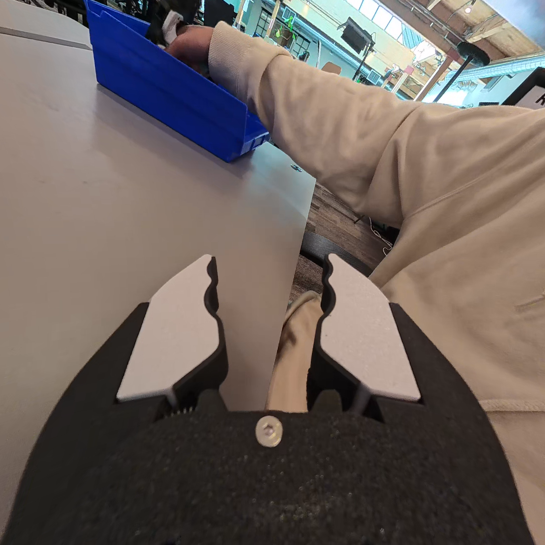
Q: Okay, the spot at pixel (501, 182) versus the spot at pixel (140, 526): which one's closer to the camera?
A: The spot at pixel (140, 526)
Q: How much distance lies between the spot at pixel (18, 143) and the spot at pixel (434, 16), point to point?
A: 731.7 cm
Q: Which of these two is further from the camera: the spot at pixel (18, 143), the spot at pixel (434, 16)?
A: The spot at pixel (434, 16)
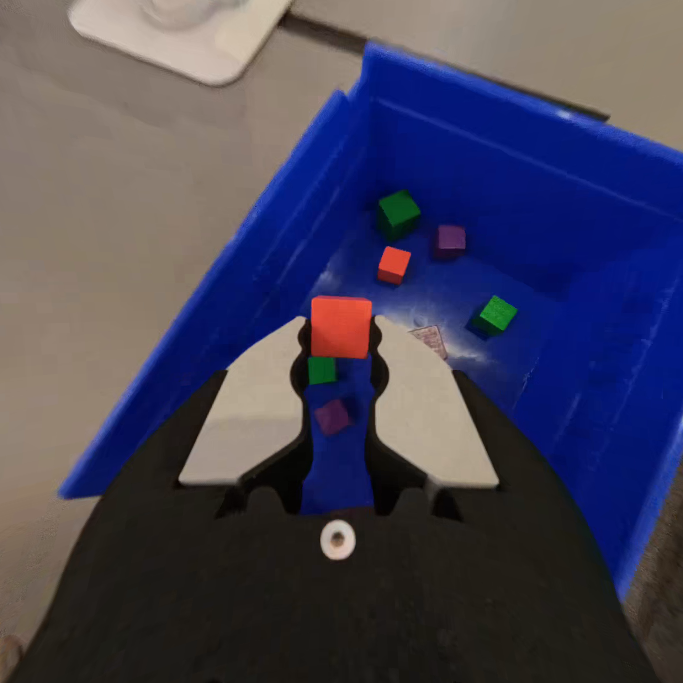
Q: Okay, the spot at pixel (303, 327) versus the spot at pixel (613, 346): which one's closer to the camera?
A: The spot at pixel (303, 327)
Q: How much distance lies between the spot at pixel (534, 434) and the spot at pixel (462, 187), point to point?
A: 17.4 cm
Q: Which of these two is further from the camera: the spot at pixel (534, 434), the spot at pixel (480, 38)?
A: The spot at pixel (480, 38)
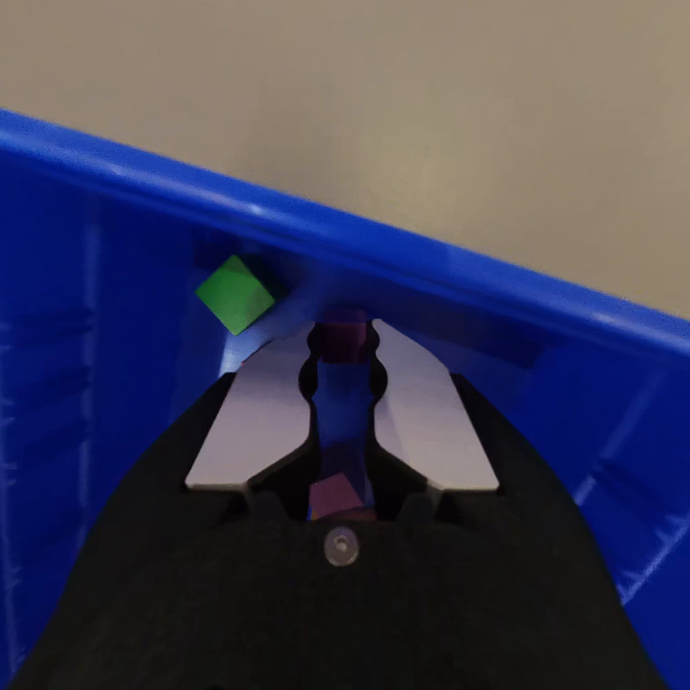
Q: Okay, the spot at pixel (400, 457) versus the spot at pixel (417, 224): which one's closer to the camera?
A: The spot at pixel (400, 457)
Q: How much distance lies between the spot at pixel (400, 457) and the spot at pixel (165, 306), point to point?
A: 12.8 cm
